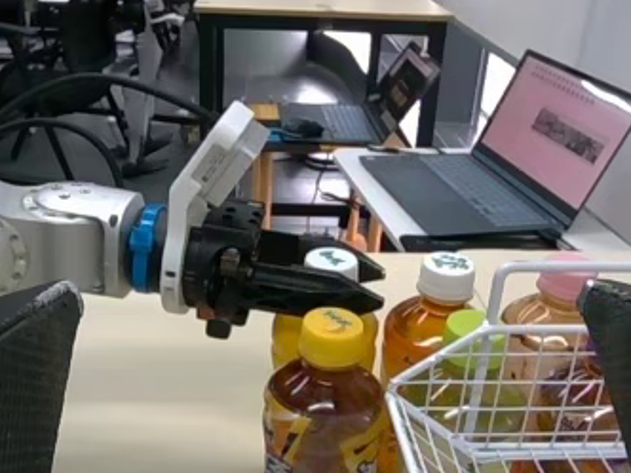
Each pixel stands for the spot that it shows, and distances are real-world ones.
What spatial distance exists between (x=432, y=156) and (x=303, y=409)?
1.034 metres

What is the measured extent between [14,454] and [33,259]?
318mm

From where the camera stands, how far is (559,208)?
1148 mm

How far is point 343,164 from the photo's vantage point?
1.302 metres

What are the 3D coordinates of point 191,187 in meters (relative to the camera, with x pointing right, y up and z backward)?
(-0.062, 0.024, -0.365)

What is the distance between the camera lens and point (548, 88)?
1223mm

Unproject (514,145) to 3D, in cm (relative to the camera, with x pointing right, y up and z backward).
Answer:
(32.9, 15.1, -125.5)

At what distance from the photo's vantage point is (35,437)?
3.25 inches

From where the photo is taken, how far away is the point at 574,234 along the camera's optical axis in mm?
1137

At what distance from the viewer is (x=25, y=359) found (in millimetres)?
80

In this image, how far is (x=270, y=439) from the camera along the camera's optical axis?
1.197 ft

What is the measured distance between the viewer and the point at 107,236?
0.380 metres

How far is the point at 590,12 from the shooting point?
1.371 m

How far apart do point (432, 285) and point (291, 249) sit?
7.9 cm

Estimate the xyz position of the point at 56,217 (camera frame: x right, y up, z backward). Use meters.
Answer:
(-0.133, 0.010, -0.373)

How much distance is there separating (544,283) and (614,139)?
2.496ft
